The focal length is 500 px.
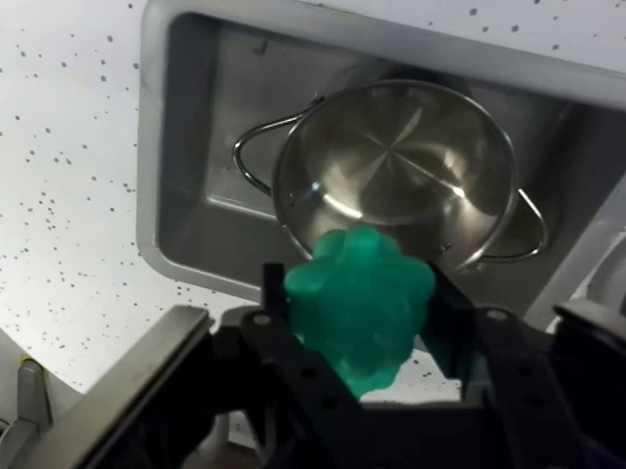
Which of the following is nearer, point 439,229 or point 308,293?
point 308,293

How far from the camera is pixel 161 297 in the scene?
0.349m

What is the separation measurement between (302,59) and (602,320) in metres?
0.205

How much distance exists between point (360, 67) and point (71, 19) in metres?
0.150

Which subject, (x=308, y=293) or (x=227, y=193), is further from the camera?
(x=227, y=193)

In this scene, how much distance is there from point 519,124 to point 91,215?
0.851 feet

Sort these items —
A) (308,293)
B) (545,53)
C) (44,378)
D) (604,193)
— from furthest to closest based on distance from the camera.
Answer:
(44,378), (604,193), (545,53), (308,293)

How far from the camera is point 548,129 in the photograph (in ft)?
0.868

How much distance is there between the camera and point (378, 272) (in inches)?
5.69

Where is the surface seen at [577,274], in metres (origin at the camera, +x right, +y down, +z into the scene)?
(0.138, 0.021, 0.275)

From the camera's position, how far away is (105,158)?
288 millimetres

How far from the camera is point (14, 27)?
249 mm

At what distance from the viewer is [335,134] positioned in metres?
0.282

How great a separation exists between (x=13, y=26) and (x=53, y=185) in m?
0.097

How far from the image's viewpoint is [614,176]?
24.5 cm

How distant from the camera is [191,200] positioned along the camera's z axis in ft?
1.107

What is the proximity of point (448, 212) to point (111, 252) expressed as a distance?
0.221 m

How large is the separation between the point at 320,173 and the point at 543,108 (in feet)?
0.390

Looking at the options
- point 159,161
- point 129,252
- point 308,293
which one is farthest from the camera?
point 129,252

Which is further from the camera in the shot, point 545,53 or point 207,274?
point 207,274

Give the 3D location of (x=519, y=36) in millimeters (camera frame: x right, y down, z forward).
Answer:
(88, -85, 223)

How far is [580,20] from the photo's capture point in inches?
8.50

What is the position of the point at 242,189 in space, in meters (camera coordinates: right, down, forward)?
(-0.048, -0.031, 0.336)
